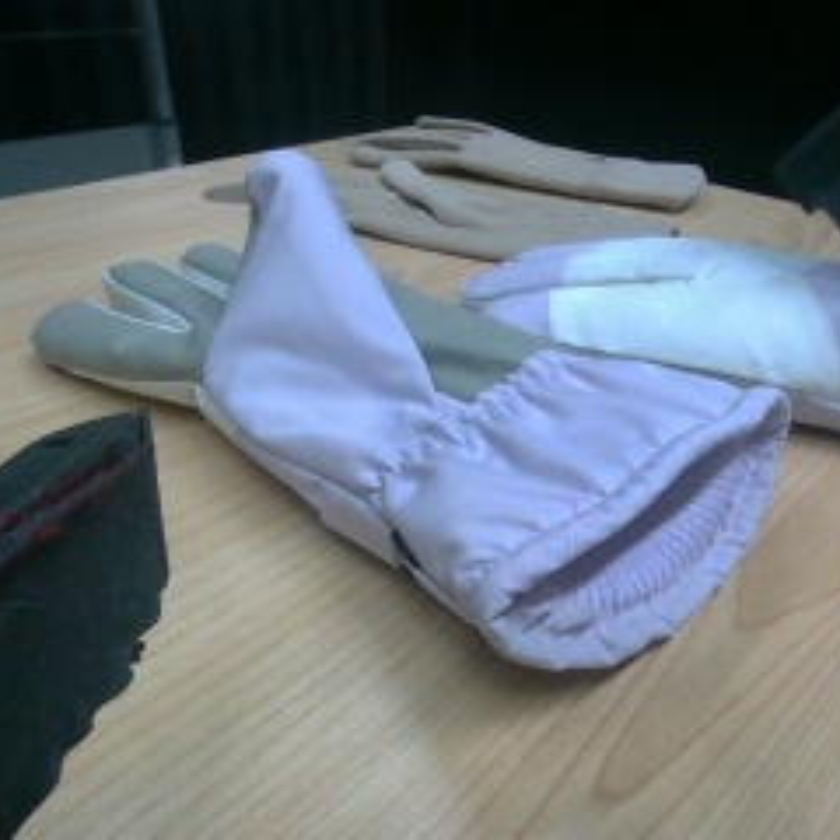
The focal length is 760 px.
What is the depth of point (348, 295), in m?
0.20
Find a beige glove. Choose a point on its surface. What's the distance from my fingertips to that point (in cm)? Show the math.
Where the fingertips would meet: pixel (516, 471), depth ≈ 11.4 cm
Beige glove: pixel (449, 145), depth ≈ 52.3 cm
Forward = object depth − fingertip depth = 52.3 − 11.4 = 40.9 cm
Right of the fingertips ≈ -1.1 cm
Down from the fingertips ≈ -19.7 cm
Straight-line distance = √(forward² + right² + down²) = √(40.9² + (-1.1)² + (-19.7)²) = 45.4 cm
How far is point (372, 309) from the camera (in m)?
0.20
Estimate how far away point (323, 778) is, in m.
0.14
